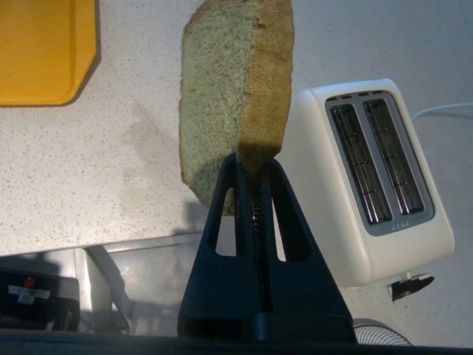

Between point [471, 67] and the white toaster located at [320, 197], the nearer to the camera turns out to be the white toaster located at [320, 197].
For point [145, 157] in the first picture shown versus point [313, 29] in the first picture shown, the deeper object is point [313, 29] in the first picture shown.
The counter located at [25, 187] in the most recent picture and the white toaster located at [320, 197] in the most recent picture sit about 14.1 in from each other.
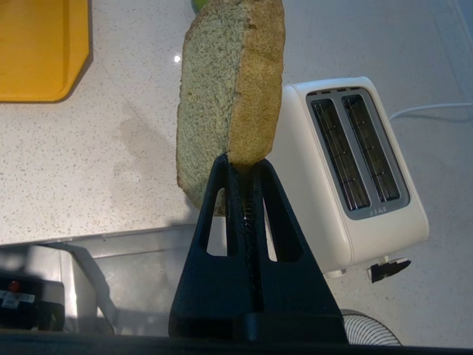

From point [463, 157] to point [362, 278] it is 13.6 in.
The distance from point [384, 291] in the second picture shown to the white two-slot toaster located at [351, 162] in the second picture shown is 10.9 in.
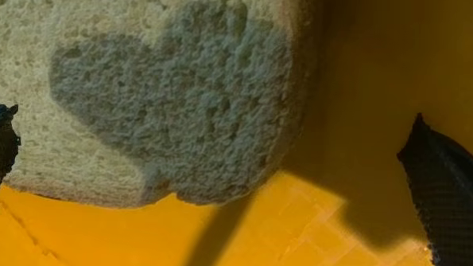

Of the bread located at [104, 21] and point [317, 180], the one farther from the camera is point [317, 180].
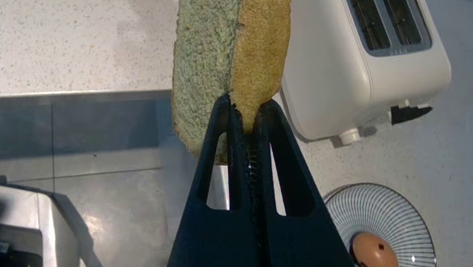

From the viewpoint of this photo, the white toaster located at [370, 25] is 14.6 in away.
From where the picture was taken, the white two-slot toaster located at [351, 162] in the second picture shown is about 13.8 in away.
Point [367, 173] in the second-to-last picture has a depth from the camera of 5.3 in.
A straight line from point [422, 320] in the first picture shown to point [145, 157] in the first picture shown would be 19.0 in long.
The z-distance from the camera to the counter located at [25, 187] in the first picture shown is 15.1 in.
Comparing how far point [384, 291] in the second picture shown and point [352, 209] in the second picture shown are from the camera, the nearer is point [352, 209] in the second picture shown.
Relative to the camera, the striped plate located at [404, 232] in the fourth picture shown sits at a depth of 19.7 in.
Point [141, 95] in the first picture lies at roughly 17.9 in from the camera.
